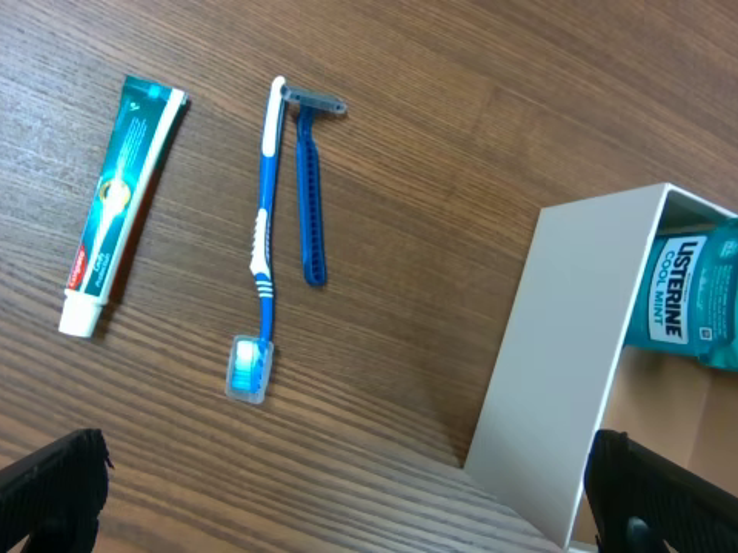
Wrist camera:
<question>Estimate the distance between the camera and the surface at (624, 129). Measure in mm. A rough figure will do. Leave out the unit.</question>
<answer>368</answer>
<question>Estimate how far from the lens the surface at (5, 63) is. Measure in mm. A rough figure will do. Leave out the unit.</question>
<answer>258</answer>
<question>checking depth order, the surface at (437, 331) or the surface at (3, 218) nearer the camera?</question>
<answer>surface at (3, 218)</answer>
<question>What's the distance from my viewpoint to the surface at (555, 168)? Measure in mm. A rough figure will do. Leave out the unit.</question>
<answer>351</answer>
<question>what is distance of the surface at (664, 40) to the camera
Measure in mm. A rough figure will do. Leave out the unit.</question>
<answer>379</answer>
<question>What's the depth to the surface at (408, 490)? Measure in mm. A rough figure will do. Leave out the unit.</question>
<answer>318</answer>
